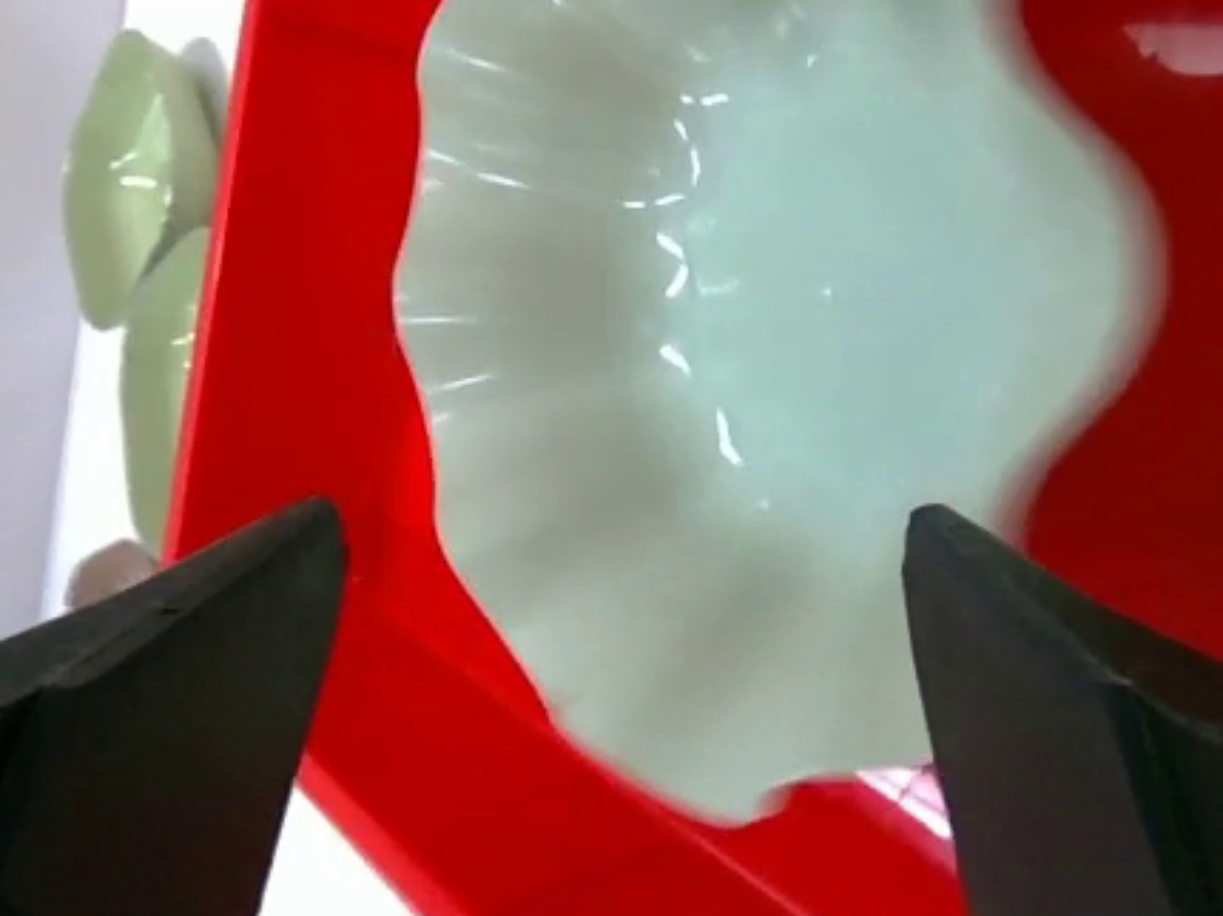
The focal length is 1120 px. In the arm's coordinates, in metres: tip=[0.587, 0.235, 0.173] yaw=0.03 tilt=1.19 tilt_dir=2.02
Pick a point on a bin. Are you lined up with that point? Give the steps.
Bin: pixel (581, 903)
Where the gripper would land if lowered vertically: (1090, 531)
Gap right in the image ≈ -0.119 m
Gap up in the image ≈ -0.094 m
Image right, in the arm's axes = (cos(yaw), sin(yaw)) = (cos(0.03), sin(0.03)) = (1.000, 0.030)
Image up, in the arm's axes = (-sin(yaw), cos(yaw)) = (-0.030, 1.000)
Move = gap right * image right + gap up * image up = -0.119 * (1.000, 0.030) + (-0.094) * (-0.030, 1.000) = (-0.116, -0.098) m
Target = tip + move = (0.587, 0.235) + (-0.116, -0.098) = (0.471, 0.137) m
Length of the move = sqrt((-0.116)^2 + (-0.098)^2) = 0.152 m
Lined up (within 0.02 m)? 0.152 >= 0.02, so no
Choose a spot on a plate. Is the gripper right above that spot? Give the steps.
Plate: pixel (749, 277)
Where the gripper would land if lowered vertically: (1090, 531)
Gap right in the image ≈ -0.061 m
Gap up in the image ≈ 0.061 m
Image right, in the arm's axes = (cos(yaw), sin(yaw)) = (cos(0.03), sin(0.03)) = (1.000, 0.030)
Image up, in the arm's axes = (-sin(yaw), cos(yaw)) = (-0.030, 1.000)
Move = gap right * image right + gap up * image up = -0.061 * (1.000, 0.030) + 0.061 * (-0.030, 1.000) = (-0.063, 0.059) m
Target = tip + move = (0.587, 0.235) + (-0.063, 0.059) = (0.524, 0.294) m
Length of the move = sqrt((-0.063)^2 + 0.059^2) = 0.086 m
Lined up (within 0.02 m)? 0.086 >= 0.02, so no
